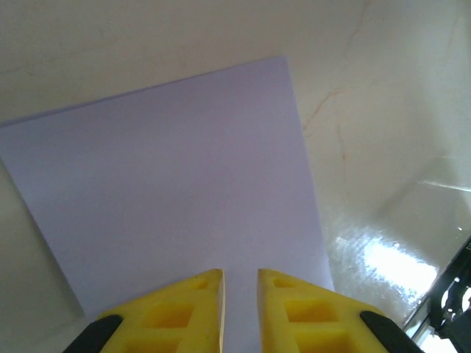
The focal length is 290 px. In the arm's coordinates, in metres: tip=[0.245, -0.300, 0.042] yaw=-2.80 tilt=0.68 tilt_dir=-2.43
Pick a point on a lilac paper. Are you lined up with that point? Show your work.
Lilac paper: at (154, 187)
Going straight down, the gripper lands at: (201, 253)
Error right in the image ≈ -0.017 m
Error up in the image ≈ 0.030 m
Image right, in the arm's axes = (cos(yaw), sin(yaw)) = (cos(-2.80), sin(-2.80)) = (-0.942, -0.335)
Image up, in the arm's axes = (-sin(yaw), cos(yaw)) = (0.335, -0.942)
Move = error right × image right + error up × image up = -0.017 × (-0.942, -0.335) + 0.030 × (0.335, -0.942) = (0.026, -0.023) m
Target = tip + move = (0.245, -0.300) + (0.026, -0.023) = (0.271, -0.323) m
Length of the move = √(0.026² + (-0.023)²) = 0.035 m
Lined up (within 0.02 m)? 0.035 ≥ 0.02, so no
